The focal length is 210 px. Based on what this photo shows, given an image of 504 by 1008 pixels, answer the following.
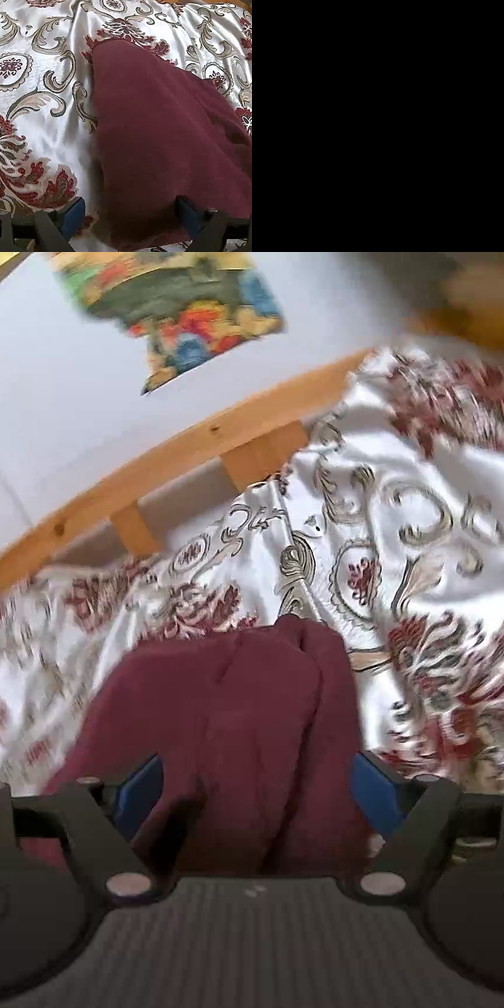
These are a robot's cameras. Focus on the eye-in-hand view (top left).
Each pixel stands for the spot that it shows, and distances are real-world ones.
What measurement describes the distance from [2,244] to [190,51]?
1.336 ft

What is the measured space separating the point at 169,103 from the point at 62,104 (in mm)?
123

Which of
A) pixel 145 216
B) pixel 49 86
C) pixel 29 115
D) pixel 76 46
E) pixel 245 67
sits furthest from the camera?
pixel 245 67

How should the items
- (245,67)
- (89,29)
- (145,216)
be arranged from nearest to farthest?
(145,216) → (89,29) → (245,67)

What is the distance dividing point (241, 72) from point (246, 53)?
6.1 cm

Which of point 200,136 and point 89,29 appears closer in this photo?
point 200,136

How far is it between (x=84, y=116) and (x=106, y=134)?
77 mm

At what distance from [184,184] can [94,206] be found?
7.9 cm

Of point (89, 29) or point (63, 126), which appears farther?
point (89, 29)

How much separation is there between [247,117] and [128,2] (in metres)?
0.368

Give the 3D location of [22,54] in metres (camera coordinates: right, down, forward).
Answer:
(-0.147, -0.107, 0.263)

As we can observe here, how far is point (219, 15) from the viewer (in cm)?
42.8

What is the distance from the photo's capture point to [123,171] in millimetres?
161

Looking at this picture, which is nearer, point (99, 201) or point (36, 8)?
point (99, 201)

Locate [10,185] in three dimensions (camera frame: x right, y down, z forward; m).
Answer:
(-0.104, 0.051, 0.163)

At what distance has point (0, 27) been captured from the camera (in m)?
0.275

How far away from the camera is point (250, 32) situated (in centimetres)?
43.0

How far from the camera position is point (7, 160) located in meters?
0.178

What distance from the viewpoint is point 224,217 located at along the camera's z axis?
8.5 cm

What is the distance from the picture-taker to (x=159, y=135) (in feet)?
0.585

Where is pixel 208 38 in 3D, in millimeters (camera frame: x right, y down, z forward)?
(179, -199, 412)

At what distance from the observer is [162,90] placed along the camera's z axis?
218 millimetres

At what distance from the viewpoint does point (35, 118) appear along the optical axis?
21.8cm
